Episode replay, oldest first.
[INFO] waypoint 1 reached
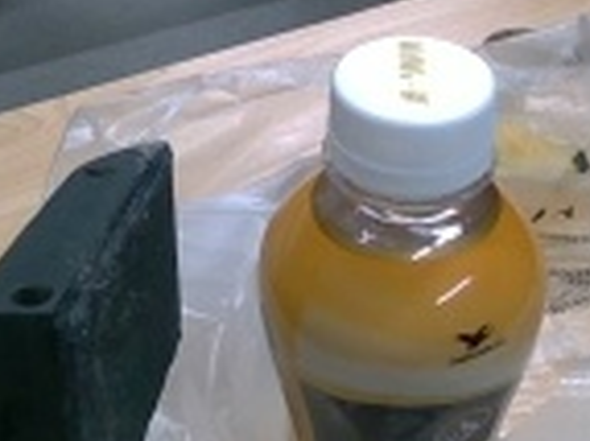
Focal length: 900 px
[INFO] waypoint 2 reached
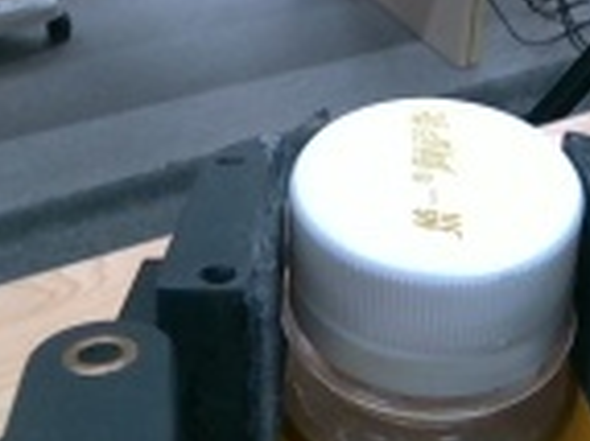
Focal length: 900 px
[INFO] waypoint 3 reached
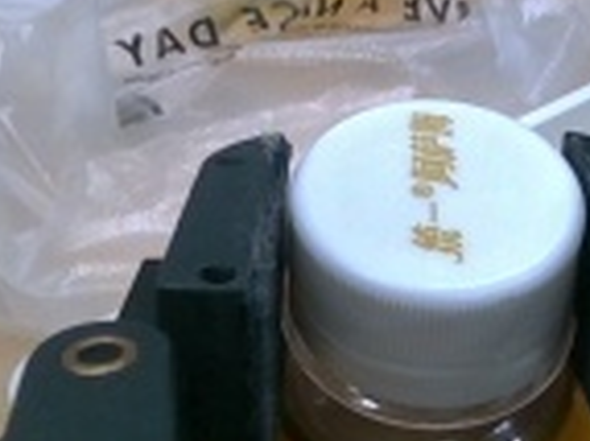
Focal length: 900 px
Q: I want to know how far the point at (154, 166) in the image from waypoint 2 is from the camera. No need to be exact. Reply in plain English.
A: The camera is separated from the point at (154, 166) in the image from waypoint 2 by 155cm.
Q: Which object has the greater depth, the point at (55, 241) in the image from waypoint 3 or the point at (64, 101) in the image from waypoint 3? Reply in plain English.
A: Comparing how far the point at (55, 241) in the image from waypoint 3 and the point at (64, 101) in the image from waypoint 3 are from the camera, the farther is the point at (64, 101) in the image from waypoint 3.
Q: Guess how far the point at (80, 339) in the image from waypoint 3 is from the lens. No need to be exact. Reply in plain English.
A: Looking through the camera, the point at (80, 339) in the image from waypoint 3 is about 7cm away.
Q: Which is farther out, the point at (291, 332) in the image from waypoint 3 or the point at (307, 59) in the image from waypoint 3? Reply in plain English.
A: Of the point at (291, 332) in the image from waypoint 3 and the point at (307, 59) in the image from waypoint 3, the one with the larger depth is the point at (307, 59) in the image from waypoint 3.
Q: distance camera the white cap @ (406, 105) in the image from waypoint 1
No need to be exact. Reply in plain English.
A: From where the picture was taken, the white cap @ (406, 105) in the image from waypoint 1 is about 15cm away.
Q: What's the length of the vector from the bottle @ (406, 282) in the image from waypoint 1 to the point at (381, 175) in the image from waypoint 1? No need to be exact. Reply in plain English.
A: The vector from the bottle @ (406, 282) in the image from waypoint 1 to the point at (381, 175) in the image from waypoint 1 has a length of 2cm.
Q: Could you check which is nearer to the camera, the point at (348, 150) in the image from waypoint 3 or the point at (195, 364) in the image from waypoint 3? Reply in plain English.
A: Comparing the point at (348, 150) in the image from waypoint 3 and the point at (195, 364) in the image from waypoint 3, the smaller distance from the camera belongs to the point at (195, 364) in the image from waypoint 3.
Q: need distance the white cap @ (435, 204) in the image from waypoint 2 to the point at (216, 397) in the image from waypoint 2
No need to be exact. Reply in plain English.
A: Taking depth into account, the white cap @ (435, 204) in the image from waypoint 2 and the point at (216, 397) in the image from waypoint 2 are 3cm apart.
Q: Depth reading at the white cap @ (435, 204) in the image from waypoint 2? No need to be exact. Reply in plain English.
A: The distance from the camera to the white cap @ (435, 204) in the image from waypoint 2 is 9cm.
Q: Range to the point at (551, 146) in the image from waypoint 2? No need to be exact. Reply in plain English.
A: Seen from the camera, the point at (551, 146) in the image from waypoint 2 lies at a depth of 10cm.
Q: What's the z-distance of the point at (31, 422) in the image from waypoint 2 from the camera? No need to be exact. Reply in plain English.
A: The depth of the point at (31, 422) in the image from waypoint 2 is 6cm.
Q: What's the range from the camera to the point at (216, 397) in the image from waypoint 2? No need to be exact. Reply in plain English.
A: Relative to the camera, the point at (216, 397) in the image from waypoint 2 sits at a depth of 8cm.
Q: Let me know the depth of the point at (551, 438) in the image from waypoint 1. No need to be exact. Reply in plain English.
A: From the lens, the point at (551, 438) in the image from waypoint 1 is about 18cm away.
